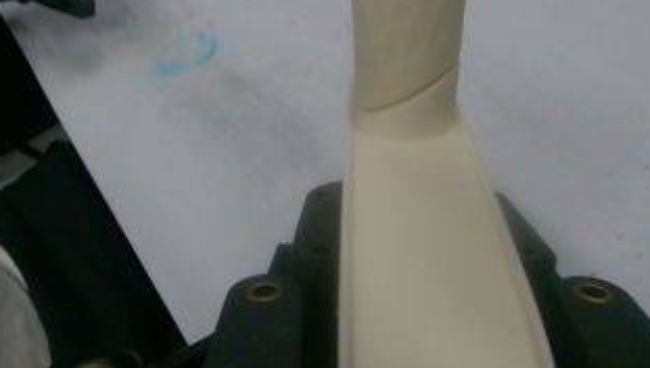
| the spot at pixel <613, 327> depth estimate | 2.3 inches |
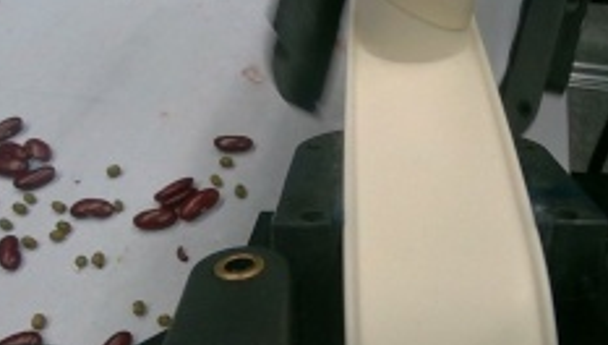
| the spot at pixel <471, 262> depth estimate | 2.8 inches |
